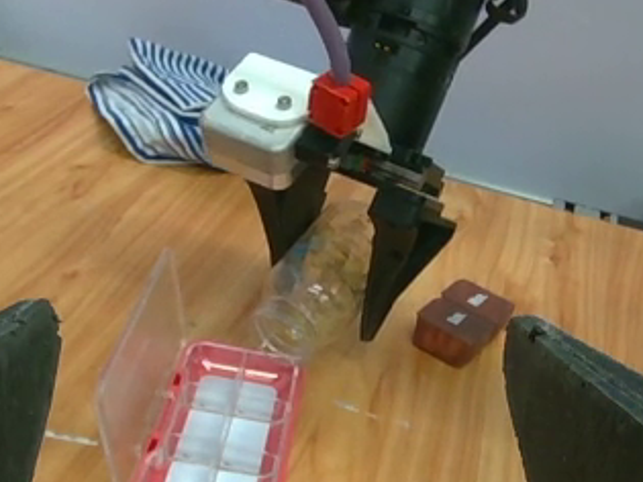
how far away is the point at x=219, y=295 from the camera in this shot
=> 495 millimetres.
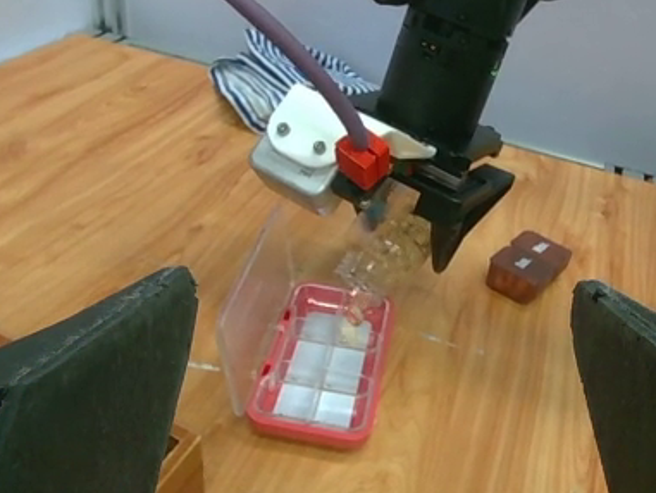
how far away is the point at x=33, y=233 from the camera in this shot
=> 486 millimetres.
